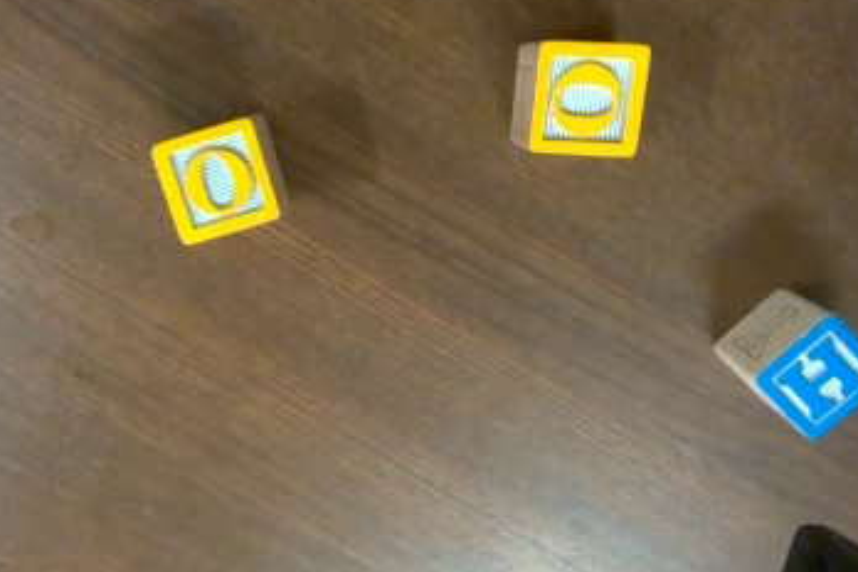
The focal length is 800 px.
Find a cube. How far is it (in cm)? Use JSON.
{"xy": [792, 348], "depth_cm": 23.8}
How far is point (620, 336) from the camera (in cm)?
27.1
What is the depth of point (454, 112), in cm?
25.2
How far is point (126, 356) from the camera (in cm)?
27.9
